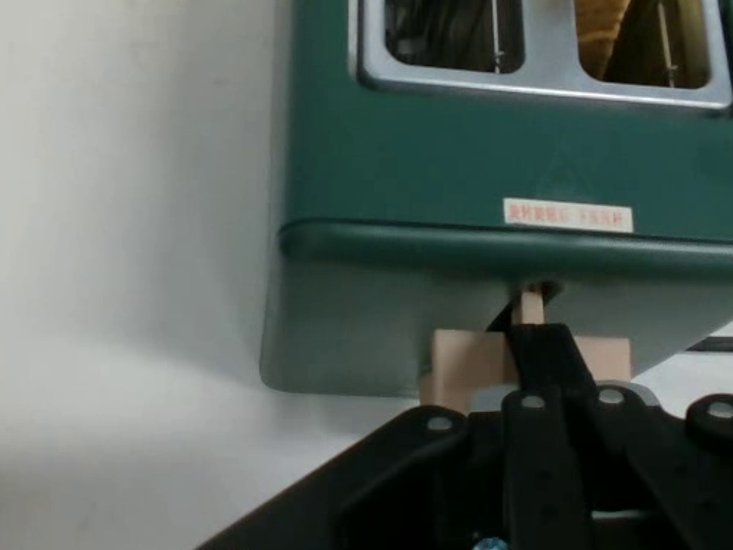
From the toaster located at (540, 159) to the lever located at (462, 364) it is 5.1cm.
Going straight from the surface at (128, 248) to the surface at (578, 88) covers 20.0cm.
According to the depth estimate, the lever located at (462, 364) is 20.3cm from the camera.
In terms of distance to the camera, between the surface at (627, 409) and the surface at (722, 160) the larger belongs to the surface at (722, 160).
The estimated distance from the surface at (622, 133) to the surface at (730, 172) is 2.6cm.
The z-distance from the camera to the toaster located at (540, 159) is 19.1cm.
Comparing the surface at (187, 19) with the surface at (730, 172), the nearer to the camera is the surface at (730, 172).
